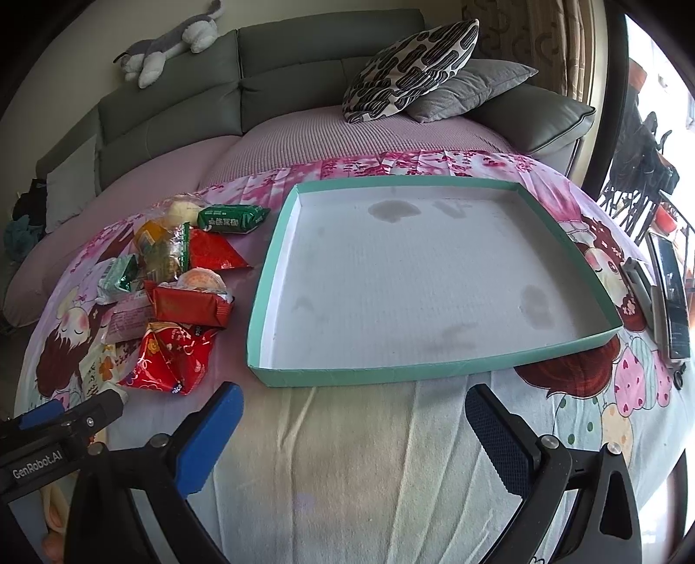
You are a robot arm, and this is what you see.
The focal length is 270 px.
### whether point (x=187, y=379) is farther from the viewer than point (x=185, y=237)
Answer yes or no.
no

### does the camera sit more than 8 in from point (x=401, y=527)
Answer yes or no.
no

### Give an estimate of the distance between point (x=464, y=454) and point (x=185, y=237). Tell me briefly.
~11.4 in

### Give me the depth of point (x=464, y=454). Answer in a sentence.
Its depth is about 5.1 in.

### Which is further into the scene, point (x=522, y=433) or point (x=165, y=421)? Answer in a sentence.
Point (x=165, y=421), it's more distant.

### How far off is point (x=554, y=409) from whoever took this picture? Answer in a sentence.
Point (x=554, y=409) sits about 5.3 in away.

